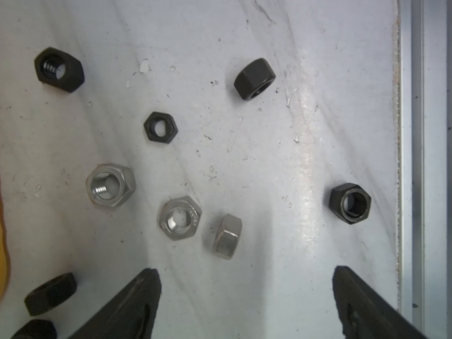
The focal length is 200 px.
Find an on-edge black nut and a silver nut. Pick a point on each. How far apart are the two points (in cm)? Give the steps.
On-edge black nut: at (53, 60), depth ≈ 11.8 cm
Silver nut: at (110, 182), depth ≈ 13.0 cm
Difference in the image plane ≈ 7.4 cm
Depth difference = 13.0 - 11.8 = 1.2 cm
Total distance = sqrt(difference in the image plane^2 + depth difference^2) = sqrt(7.4^2 + 1.2^2) = 7.5 cm
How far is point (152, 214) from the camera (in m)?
0.14
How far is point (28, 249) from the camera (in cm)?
12.7
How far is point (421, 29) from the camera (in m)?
0.15
